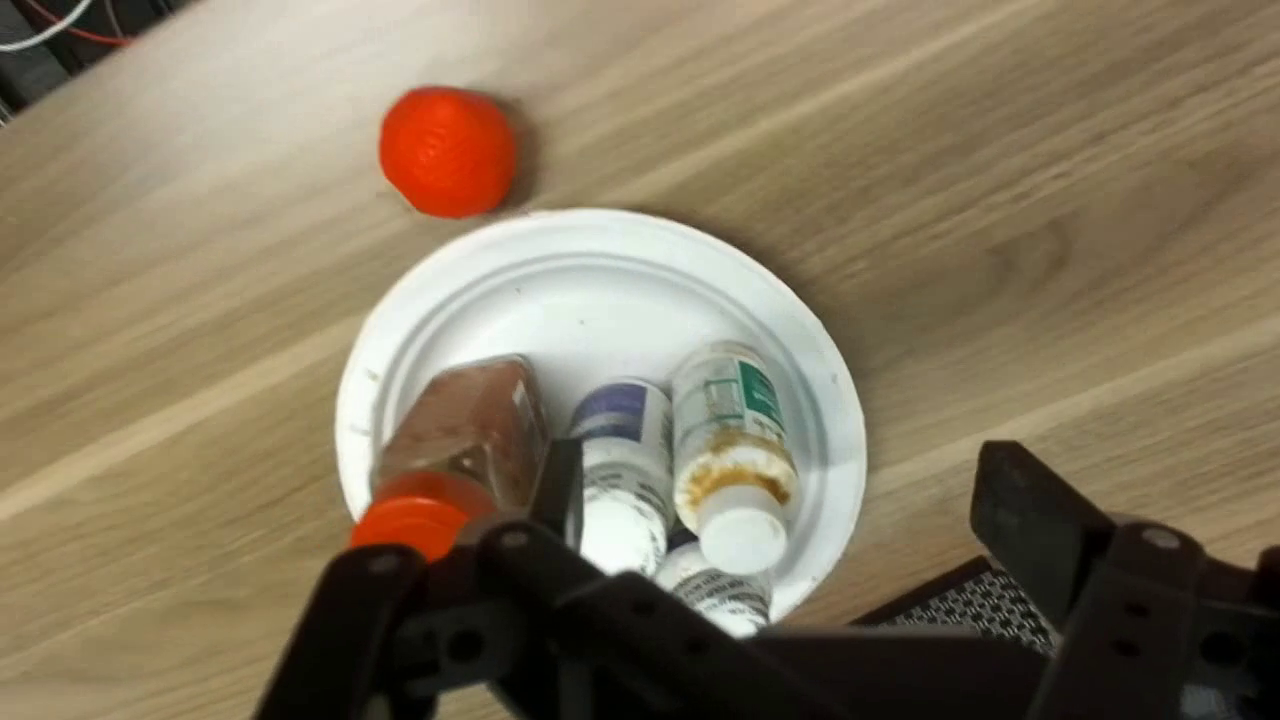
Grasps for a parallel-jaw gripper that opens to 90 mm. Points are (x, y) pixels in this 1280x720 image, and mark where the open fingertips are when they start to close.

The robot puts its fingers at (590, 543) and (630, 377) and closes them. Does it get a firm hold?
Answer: Yes

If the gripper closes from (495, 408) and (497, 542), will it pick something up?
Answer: No

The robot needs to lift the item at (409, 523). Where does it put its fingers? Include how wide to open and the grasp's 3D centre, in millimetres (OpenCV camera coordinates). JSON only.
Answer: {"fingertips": [[313, 446], [571, 491]], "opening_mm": 84, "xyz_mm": [-64, 34, 238]}

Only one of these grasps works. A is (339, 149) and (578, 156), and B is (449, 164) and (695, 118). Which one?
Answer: A

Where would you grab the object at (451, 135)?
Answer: [[409, 55], [503, 234]]

